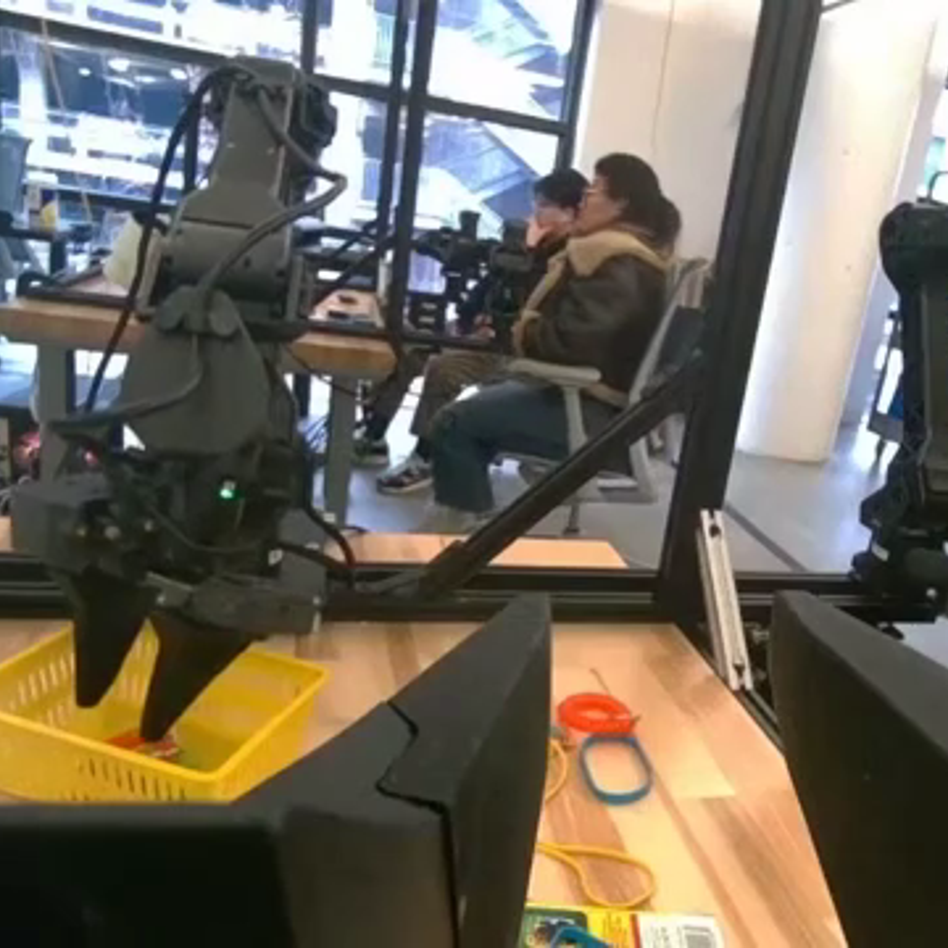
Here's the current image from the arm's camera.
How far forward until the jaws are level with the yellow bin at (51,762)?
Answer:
About 24.0 centimeters
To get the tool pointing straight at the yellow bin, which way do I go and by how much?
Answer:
Left: 27.3 centimeters, then down: 21.1 centimeters
